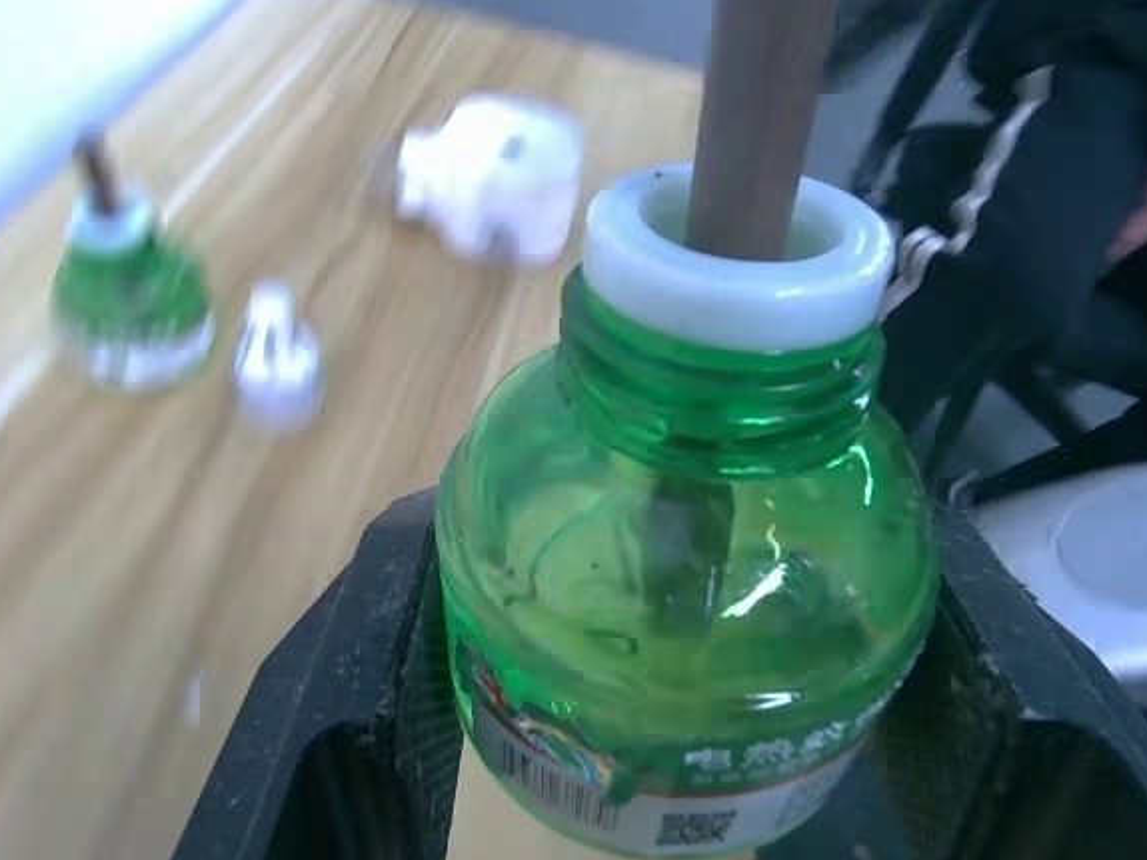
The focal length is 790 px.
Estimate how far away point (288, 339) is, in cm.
25.6
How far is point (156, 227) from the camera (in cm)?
25.0
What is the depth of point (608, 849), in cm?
7.0
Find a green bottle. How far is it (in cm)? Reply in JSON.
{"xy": [678, 707], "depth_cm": 5.9}
